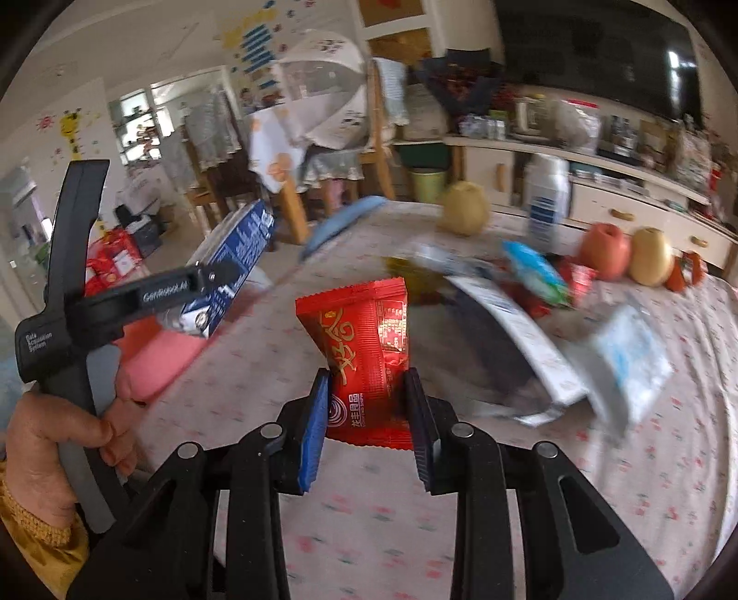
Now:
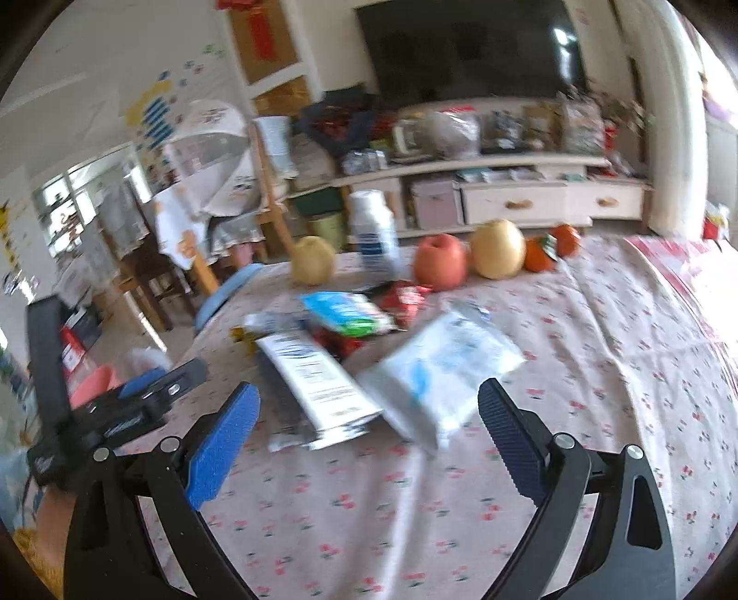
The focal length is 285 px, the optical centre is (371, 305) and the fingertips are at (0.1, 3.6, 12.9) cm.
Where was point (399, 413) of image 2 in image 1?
[601, 396]
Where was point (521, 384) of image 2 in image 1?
[669, 392]
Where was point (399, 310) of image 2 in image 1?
[570, 286]
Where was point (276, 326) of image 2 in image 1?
[457, 267]
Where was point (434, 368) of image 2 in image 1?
[628, 357]
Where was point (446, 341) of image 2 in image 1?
[632, 333]
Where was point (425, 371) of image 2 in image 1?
[623, 358]
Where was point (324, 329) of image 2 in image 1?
[519, 285]
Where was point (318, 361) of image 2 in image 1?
[523, 321]
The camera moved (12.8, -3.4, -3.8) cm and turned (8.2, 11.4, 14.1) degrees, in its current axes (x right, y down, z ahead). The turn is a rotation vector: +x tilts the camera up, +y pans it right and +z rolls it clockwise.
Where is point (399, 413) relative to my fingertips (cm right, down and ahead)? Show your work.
In image 1: (601, 396)
Lens distortion: too large to triangulate
Estimated depth ≈ 21.2 cm
Right of the camera ≈ 2.2 cm
Down from the camera ≈ 8.5 cm
Offset = (right, down, depth) − fingertips = (2.2, 8.5, 21.2) − (0.1, 3.6, 12.9) = (2.1, 4.9, 8.3) cm
Between the fingers? no
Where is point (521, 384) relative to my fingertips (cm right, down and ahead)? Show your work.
In image 1: (669, 392)
Lens distortion: too large to triangulate
Estimated depth ≈ 23.0 cm
Right of the camera ≈ 14.0 cm
Down from the camera ≈ 7.3 cm
Offset = (right, down, depth) − fingertips = (14.0, 7.3, 23.0) − (0.1, 3.6, 12.9) = (13.9, 3.7, 10.1) cm
Between the fingers? no
